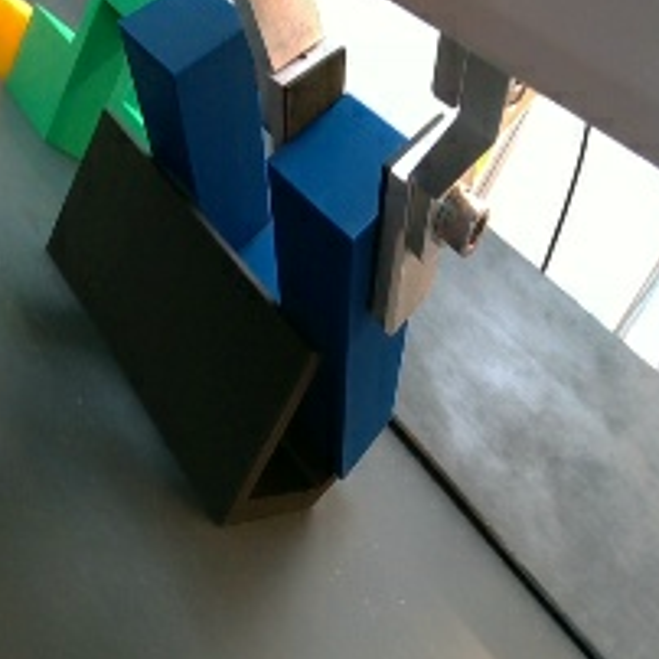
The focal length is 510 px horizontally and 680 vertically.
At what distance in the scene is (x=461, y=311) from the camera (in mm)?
426

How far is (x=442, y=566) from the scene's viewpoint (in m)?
0.249

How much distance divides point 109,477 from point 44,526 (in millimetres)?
26

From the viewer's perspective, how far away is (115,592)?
106 mm

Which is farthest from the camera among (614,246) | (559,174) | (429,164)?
(559,174)

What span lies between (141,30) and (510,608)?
264 mm

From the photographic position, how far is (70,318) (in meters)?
0.175

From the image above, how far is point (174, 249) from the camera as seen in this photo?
16.8 centimetres

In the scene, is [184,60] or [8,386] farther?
[184,60]

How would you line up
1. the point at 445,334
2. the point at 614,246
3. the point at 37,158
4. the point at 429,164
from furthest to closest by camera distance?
the point at 614,246
the point at 445,334
the point at 37,158
the point at 429,164

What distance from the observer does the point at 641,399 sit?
39.5cm

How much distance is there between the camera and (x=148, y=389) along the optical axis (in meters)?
0.167

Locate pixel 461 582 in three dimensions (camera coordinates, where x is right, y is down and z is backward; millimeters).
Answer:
(65, 94, -250)

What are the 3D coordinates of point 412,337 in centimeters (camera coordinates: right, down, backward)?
(6.6, 0.5, -40.8)

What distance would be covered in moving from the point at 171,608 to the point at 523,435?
1.025 feet

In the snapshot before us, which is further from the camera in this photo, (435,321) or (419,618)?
(435,321)

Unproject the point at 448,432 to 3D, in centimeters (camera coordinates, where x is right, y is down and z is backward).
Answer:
(8.5, 5.6, -36.7)

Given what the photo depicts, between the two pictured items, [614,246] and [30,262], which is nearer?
[30,262]

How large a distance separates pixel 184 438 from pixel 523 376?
1.014ft

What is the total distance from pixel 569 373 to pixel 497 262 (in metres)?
0.098

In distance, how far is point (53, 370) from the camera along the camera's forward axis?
148mm

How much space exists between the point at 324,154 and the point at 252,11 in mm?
30

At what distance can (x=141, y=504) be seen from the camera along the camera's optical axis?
0.132m
